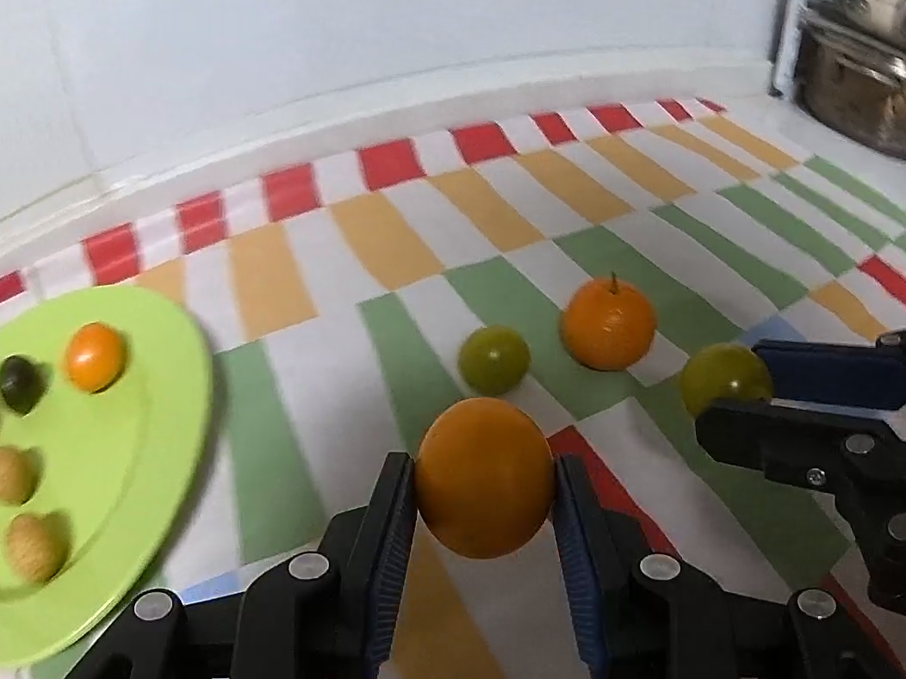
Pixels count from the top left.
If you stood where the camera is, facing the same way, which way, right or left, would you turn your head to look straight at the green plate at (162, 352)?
left
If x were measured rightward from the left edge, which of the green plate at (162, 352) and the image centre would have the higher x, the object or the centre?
the centre
